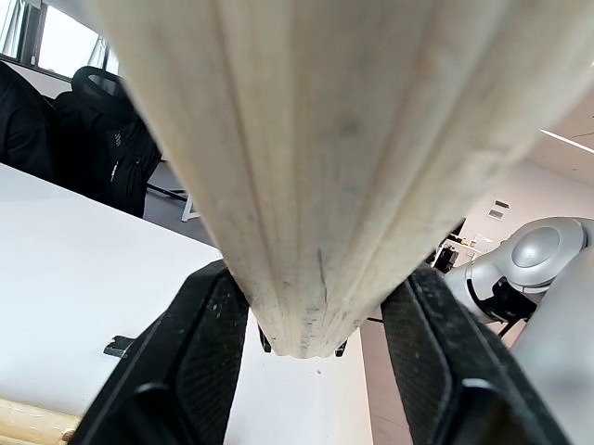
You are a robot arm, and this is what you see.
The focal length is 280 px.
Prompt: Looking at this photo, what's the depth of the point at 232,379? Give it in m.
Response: 0.077

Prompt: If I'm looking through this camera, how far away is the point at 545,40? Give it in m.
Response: 0.031

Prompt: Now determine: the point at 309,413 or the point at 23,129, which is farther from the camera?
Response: point at 23,129

